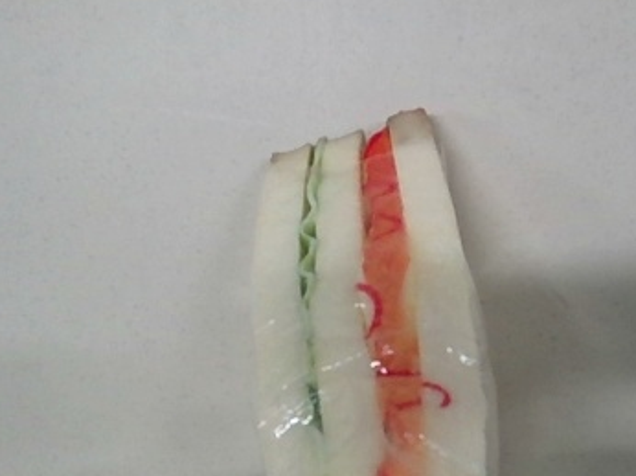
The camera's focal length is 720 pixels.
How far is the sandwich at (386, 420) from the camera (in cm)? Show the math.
Real size ≈ 4.9 cm
Edge pixels: (259, 428), (495, 414)
Apparent size = √((495 - 259)² + (428 - 414)²) = 236 px
Depth = focal length × real size / apparent size = 720 × 4.9 / 236 = 14.9 cm
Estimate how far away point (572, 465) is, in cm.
21.1
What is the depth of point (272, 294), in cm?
16.0
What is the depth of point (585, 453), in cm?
21.0
